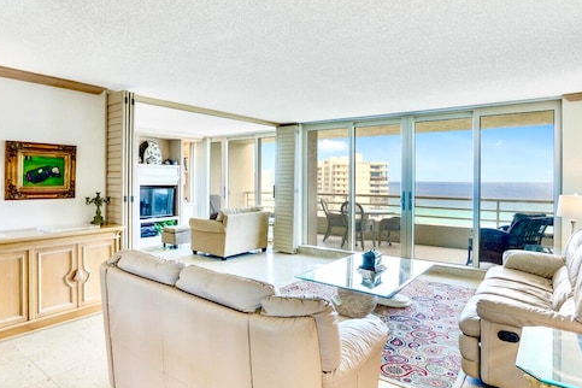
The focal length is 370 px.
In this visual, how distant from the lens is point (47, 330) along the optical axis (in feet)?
10.4

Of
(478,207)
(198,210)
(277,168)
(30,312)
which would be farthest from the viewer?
(198,210)

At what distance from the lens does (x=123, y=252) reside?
2209mm

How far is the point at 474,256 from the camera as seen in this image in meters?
5.56

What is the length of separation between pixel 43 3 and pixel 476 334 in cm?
336

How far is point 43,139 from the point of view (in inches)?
137

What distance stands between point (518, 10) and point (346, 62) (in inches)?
49.3

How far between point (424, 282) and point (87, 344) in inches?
158

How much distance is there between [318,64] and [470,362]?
8.28 ft

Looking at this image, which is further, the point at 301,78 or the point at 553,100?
the point at 553,100

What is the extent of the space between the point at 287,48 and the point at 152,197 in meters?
5.45

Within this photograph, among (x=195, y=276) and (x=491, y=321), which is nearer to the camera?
(x=195, y=276)

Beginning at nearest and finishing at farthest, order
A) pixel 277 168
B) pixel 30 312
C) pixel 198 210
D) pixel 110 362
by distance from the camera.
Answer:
pixel 110 362 < pixel 30 312 < pixel 277 168 < pixel 198 210

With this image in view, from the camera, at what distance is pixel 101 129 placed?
397cm

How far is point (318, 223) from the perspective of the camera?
7.02m

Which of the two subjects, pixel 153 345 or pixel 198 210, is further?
pixel 198 210

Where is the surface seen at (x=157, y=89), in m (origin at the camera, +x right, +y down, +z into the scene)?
(-1.51, -1.18, 4.03)

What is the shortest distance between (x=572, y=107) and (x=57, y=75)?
18.7ft

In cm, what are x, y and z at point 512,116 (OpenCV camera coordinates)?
(296, -106, 530)

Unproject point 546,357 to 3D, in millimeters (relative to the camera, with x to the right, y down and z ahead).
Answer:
(1166, 750, 1859)

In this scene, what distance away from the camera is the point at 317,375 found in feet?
4.92

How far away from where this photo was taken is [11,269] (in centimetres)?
296

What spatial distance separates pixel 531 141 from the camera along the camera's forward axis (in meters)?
5.21
